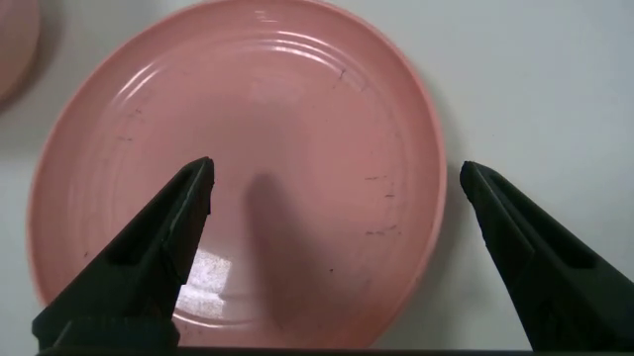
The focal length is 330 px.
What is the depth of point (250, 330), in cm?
13.4
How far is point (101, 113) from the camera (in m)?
0.169
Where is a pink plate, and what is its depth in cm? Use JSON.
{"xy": [297, 99], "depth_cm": 16.7}
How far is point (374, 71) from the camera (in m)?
0.156
